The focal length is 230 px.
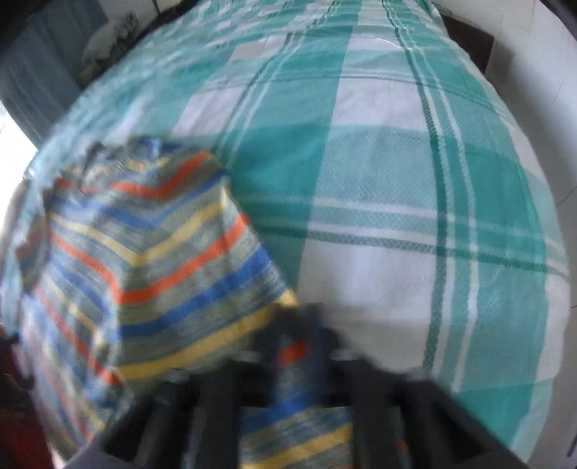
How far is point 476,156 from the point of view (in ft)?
0.41

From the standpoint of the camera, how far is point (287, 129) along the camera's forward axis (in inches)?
6.81

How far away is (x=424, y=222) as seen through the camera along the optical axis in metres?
0.12

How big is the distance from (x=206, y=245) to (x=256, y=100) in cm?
15.2

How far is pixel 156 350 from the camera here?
121 mm

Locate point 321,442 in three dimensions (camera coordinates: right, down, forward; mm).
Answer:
(16, 104, 82)

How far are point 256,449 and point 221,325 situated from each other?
0.08 meters

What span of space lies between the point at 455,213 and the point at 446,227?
0.50 inches

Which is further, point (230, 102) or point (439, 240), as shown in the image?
point (230, 102)

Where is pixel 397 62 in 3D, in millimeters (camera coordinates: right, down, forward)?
(120, -198, 190)

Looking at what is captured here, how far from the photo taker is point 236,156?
0.17 meters

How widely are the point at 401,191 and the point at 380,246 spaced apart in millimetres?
39

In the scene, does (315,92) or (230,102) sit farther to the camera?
(230,102)

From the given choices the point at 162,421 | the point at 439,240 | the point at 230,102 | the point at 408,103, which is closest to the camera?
the point at 162,421

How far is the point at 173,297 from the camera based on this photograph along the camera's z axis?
0.446ft

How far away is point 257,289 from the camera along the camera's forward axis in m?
0.13

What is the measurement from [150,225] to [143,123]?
188 millimetres

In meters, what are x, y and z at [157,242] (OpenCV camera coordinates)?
(-0.098, 0.005, 0.157)

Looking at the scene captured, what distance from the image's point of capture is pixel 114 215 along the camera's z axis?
0.18 metres

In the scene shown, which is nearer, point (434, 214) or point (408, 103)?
point (434, 214)

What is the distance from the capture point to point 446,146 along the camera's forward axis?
0.13 meters

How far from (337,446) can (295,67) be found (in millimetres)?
330

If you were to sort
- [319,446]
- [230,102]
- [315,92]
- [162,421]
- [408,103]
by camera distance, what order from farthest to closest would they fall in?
[230,102]
[315,92]
[408,103]
[319,446]
[162,421]
